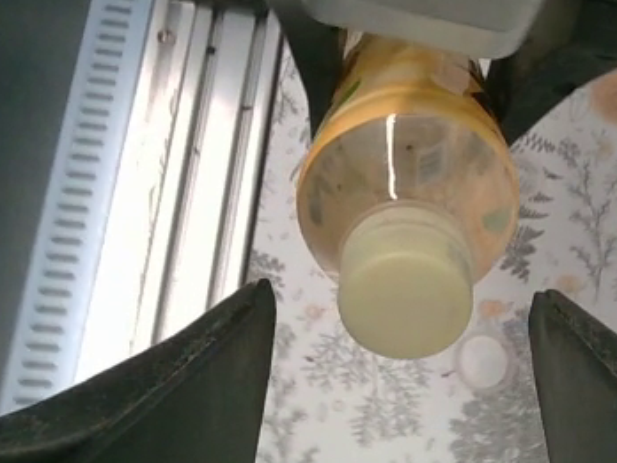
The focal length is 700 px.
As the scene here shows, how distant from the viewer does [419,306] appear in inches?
5.88

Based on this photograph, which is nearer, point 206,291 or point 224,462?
point 224,462

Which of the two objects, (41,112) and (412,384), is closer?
(412,384)

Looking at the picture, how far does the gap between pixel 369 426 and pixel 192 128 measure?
231 mm

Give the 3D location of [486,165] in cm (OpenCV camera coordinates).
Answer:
(4.7, -1.7, 17.9)

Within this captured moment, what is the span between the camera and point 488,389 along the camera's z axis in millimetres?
457

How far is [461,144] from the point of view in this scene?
17.4 centimetres

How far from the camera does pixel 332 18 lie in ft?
0.412

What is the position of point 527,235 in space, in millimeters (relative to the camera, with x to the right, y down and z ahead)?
(155, 3, 480)

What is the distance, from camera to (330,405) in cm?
45.2

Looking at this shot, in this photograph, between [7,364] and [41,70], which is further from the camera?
[41,70]

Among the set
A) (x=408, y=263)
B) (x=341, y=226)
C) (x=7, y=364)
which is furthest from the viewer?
(x=7, y=364)

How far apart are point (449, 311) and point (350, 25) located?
6.4 centimetres

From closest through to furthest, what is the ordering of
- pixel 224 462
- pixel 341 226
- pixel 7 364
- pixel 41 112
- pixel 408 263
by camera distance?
pixel 224 462, pixel 408 263, pixel 341 226, pixel 7 364, pixel 41 112

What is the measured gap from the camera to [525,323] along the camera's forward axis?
0.466m

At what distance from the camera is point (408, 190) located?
17.0cm

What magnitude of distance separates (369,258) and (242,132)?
0.354m

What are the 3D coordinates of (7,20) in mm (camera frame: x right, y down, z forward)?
(-201, -143, 499)

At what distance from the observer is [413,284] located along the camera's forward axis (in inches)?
5.79

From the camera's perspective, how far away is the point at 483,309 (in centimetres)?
46.8

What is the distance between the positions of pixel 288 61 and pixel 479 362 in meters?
0.249

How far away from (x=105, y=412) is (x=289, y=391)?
377 millimetres

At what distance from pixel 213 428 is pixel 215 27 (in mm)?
442
